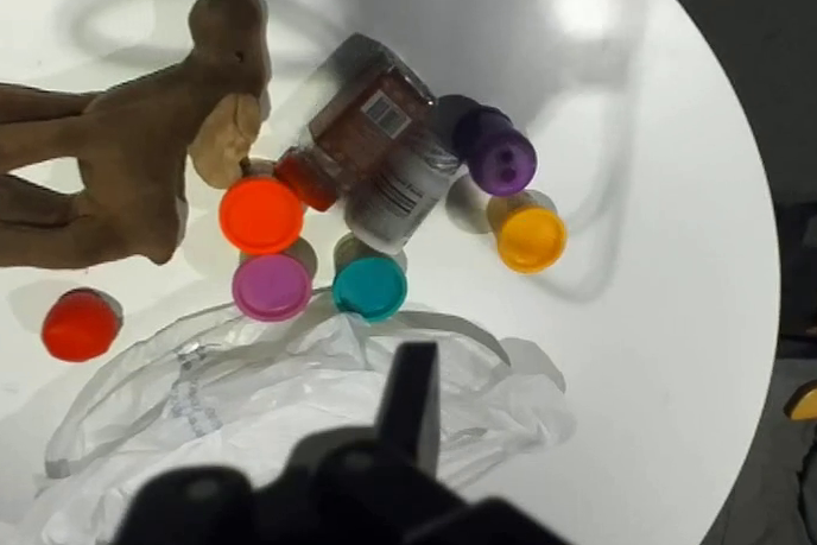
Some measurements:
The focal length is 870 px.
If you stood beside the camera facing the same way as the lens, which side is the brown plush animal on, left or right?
left
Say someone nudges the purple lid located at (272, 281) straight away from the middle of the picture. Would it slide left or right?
left
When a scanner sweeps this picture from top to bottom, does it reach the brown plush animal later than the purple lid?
no
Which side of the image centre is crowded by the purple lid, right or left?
left
